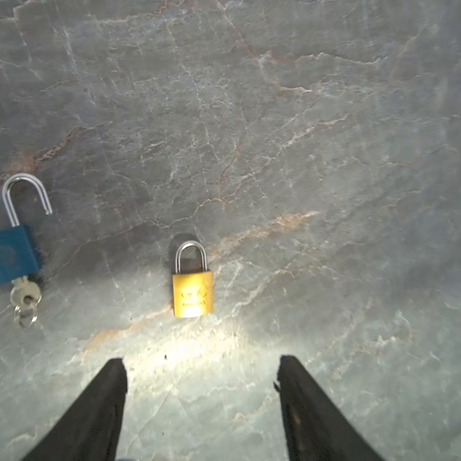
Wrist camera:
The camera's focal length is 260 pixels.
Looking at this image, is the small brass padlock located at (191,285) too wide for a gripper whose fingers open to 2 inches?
No.
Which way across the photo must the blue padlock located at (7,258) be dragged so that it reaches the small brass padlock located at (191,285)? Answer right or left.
Right.
